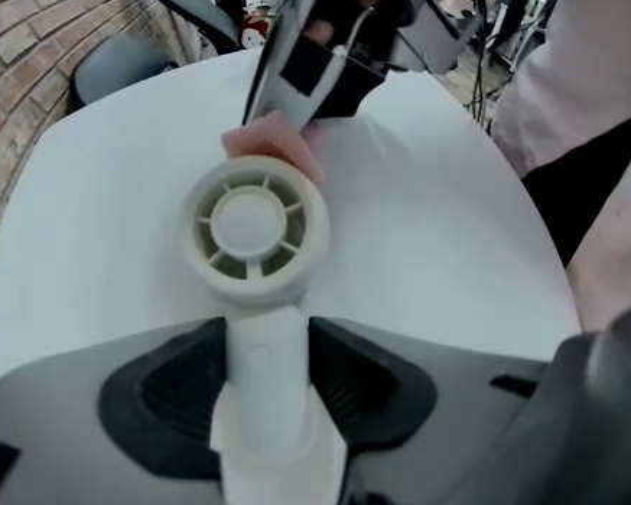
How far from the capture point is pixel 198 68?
0.192 meters

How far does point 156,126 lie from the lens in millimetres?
158

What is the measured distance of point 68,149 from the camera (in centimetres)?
14.1

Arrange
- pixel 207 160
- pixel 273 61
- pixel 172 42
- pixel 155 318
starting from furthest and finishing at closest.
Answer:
pixel 172 42, pixel 207 160, pixel 155 318, pixel 273 61

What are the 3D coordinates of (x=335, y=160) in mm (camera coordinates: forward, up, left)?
(154, 67, -17)

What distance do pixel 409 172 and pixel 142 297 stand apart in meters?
0.207

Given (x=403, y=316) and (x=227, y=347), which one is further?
(x=403, y=316)

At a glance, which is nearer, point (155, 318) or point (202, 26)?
point (155, 318)

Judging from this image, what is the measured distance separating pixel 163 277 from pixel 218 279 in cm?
6.7

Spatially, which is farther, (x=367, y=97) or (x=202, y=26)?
(x=202, y=26)

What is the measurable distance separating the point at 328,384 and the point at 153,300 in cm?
11.2

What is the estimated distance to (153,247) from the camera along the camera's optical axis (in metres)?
0.124

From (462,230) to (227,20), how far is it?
1193 mm

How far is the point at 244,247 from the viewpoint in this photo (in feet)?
0.285

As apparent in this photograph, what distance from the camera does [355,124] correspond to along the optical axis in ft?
0.544

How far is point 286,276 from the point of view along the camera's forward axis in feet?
0.291

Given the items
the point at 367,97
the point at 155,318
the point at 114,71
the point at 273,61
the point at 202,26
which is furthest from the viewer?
the point at 202,26

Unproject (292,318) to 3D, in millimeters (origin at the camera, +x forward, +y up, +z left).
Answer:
(97, -30, 10)

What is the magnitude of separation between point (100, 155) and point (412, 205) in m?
0.301

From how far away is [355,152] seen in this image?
0.157 metres

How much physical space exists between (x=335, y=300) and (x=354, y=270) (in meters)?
0.021

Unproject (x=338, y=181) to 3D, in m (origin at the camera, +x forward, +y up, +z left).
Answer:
(0.148, 0.050, -0.017)

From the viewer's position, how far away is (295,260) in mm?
90
